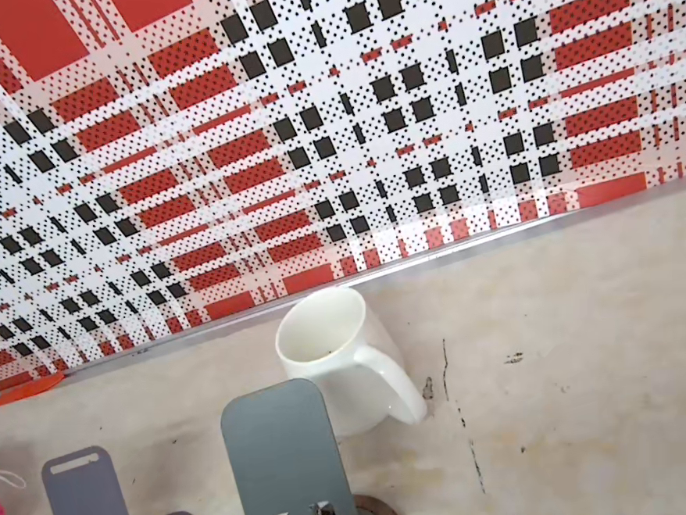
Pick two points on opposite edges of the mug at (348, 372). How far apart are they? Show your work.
Physical size: about 11.6 cm
Endpoints: (303, 299), (379, 421)
Size in the image = sqrt((379 - 303)^2 + (421 - 299)^2) = 144 px
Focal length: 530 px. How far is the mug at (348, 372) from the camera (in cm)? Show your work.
Depth = focal length * physical size / size in the image = 530 * 11.6 / 144 = 42.7 cm
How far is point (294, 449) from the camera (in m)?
0.316
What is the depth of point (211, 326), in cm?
69.4
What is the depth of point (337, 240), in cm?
63.2
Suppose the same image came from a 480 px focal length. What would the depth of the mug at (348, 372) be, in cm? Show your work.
Depth = focal length * physical size / size in the image = 480 * 11.6 / 144 = 38.7 cm
